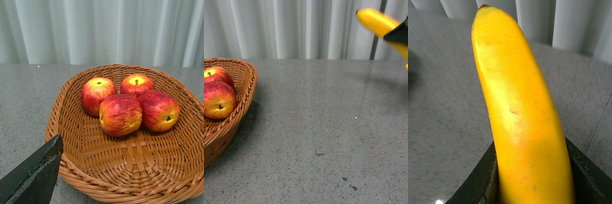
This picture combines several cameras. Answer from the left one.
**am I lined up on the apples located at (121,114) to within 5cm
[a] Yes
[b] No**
[b] No

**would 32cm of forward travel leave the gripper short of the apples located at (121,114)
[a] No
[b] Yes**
[a] No

